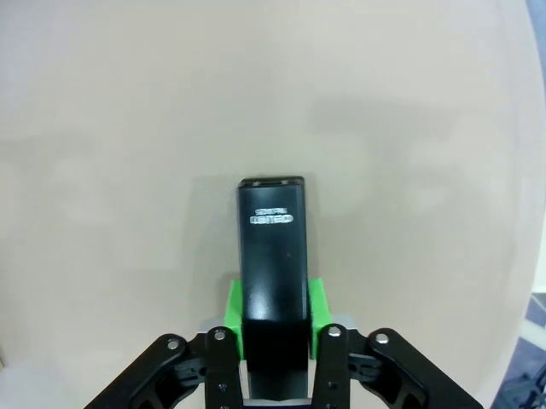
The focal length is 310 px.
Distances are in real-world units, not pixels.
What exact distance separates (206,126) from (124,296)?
11.9 centimetres

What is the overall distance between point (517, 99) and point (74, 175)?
0.944 ft

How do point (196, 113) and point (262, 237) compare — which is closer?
point (262, 237)

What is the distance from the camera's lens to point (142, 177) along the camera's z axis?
16.6 cm

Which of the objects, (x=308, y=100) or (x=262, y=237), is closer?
(x=262, y=237)

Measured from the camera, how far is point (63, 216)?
0.569 ft

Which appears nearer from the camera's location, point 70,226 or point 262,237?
point 262,237

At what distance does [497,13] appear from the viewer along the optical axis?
13.5cm

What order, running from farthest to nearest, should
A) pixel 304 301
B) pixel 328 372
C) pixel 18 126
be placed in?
1. pixel 18 126
2. pixel 304 301
3. pixel 328 372

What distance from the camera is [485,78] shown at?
144 millimetres

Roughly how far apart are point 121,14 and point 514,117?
25.5cm

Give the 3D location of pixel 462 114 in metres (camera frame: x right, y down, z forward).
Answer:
(0.109, -0.056, 0.149)

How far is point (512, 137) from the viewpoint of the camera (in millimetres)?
149

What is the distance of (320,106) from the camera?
154 millimetres

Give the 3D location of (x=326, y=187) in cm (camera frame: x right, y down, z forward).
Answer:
(2.8, -1.3, 16.1)

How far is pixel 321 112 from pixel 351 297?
10.5 cm

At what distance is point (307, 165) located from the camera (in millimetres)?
160

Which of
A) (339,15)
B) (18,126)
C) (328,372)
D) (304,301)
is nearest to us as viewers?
(328,372)

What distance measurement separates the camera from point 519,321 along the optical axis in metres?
0.168

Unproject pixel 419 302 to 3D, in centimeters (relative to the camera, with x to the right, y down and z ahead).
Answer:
(8.9, 5.6, 16.9)

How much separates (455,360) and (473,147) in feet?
0.477

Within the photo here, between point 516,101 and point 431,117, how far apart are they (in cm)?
7.0

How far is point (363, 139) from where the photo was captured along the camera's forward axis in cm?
15.6
